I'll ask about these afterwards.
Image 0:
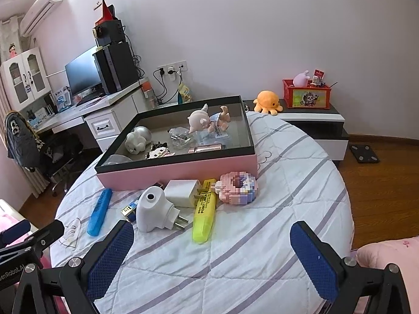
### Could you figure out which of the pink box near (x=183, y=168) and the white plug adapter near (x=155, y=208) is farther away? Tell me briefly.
Farther: the pink box

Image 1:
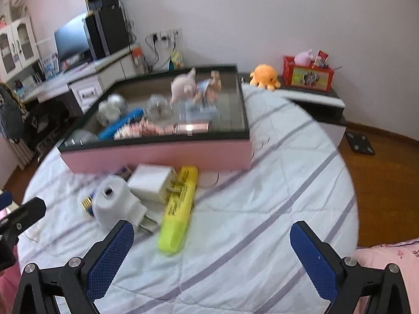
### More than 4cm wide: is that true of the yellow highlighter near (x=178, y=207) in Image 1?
no

